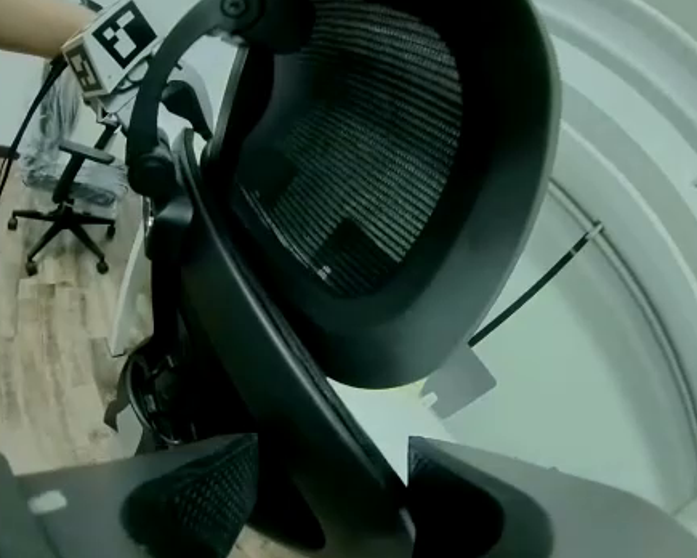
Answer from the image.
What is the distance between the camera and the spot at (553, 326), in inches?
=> Its depth is about 32.1 inches.
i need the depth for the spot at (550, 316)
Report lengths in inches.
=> It's 32.6 inches away.
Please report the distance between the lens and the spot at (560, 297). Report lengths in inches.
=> Depth: 32.3 inches.
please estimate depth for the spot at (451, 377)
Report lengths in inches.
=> 28.0 inches, roughly.
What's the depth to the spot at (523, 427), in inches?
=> Its depth is about 31.0 inches.
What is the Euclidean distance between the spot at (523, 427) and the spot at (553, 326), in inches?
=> About 17.5 inches.
